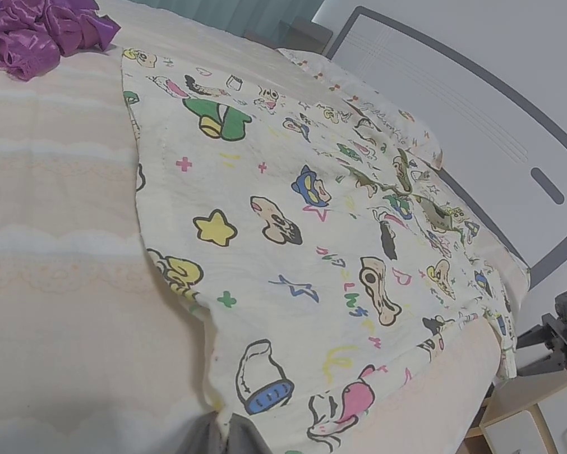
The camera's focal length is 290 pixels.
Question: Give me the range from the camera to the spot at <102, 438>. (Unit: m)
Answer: 0.057 meters

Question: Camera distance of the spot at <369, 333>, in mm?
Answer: 150 millimeters

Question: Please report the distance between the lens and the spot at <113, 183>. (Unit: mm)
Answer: 137 millimeters

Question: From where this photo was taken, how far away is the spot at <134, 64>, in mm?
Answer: 277 millimeters

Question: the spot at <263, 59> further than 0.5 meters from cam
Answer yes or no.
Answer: yes

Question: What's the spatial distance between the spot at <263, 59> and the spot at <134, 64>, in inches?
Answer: 26.7 inches

